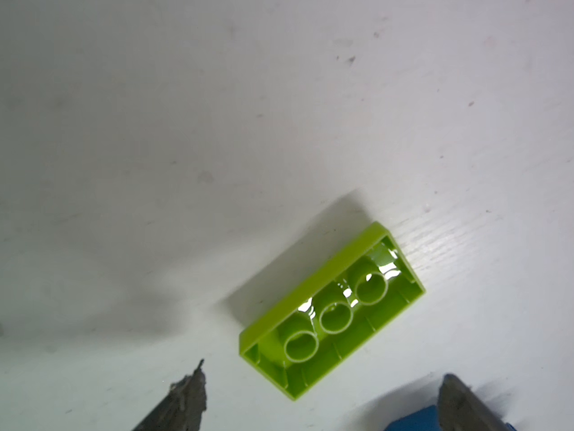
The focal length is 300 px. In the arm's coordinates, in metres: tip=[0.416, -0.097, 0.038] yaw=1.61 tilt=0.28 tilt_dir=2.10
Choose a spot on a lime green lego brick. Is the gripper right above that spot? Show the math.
Lime green lego brick: pixel (332, 312)
Where the gripper would land: (309, 346)
Error right in the picture: about 0.010 m
Error up in the picture: about 0.010 m
Picture right, in the arm's axes = (cos(yaw), sin(yaw)) = (cos(1.61), sin(1.61)) = (-0.039, 0.999)
Picture up, in the arm's axes = (-sin(yaw), cos(yaw)) = (-0.999, -0.039)
Move = error right * picture right + error up * picture up = 0.010 * (-0.039, 0.999) + 0.010 * (-0.999, -0.039) = (-0.010, 0.010) m
New position = tip + move = (0.416, -0.097) + (-0.010, 0.010) = (0.406, -0.087) m
Distance to move = sqrt((-0.010)^2 + 0.010^2) = 0.014 m
Lined up (within 0.02 m)? 0.014 < 0.02, so yes
